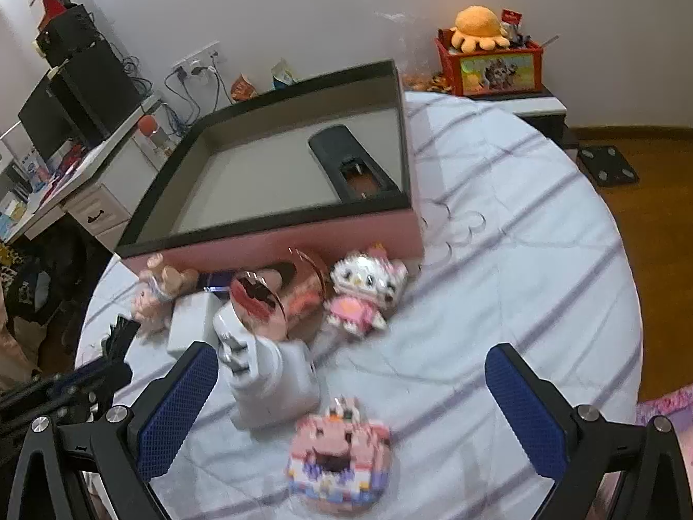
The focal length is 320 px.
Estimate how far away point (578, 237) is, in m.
0.185
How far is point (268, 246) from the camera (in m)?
0.226
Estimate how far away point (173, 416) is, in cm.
7.4
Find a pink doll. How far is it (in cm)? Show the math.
Pixel: (368, 282)
Edge pixels: (345, 330), (381, 247)
Size in the image = √((381 - 345)² + (330 - 247)²) = 90 px
Actual size ≈ 5.8 cm
Depth = focal length × actual size / size in the image = 320 × 5.8 / 90 = 20.6 cm
